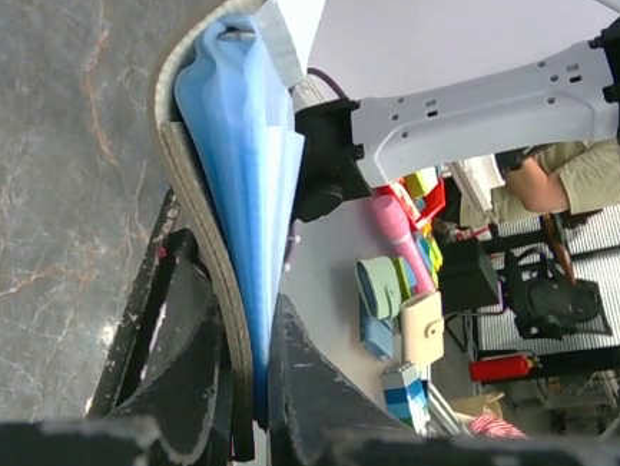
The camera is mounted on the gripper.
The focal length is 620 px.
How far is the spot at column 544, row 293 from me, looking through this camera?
Around 374.3 centimeters
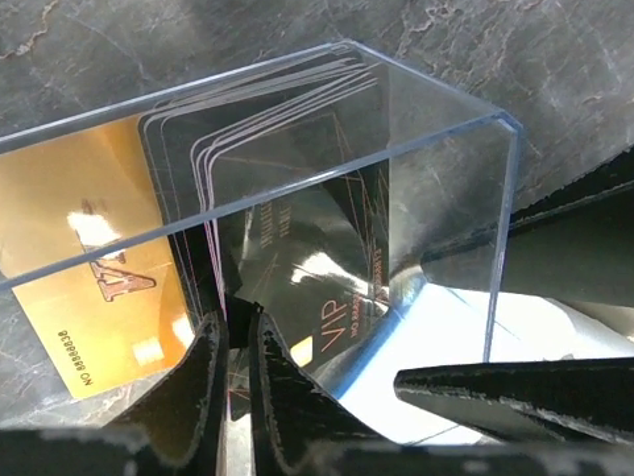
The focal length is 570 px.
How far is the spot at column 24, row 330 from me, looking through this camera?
Around 16.1 centimeters
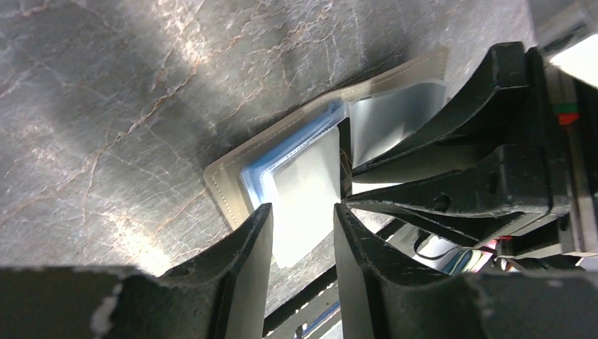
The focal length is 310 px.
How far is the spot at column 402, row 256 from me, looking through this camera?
Around 8.7 centimeters
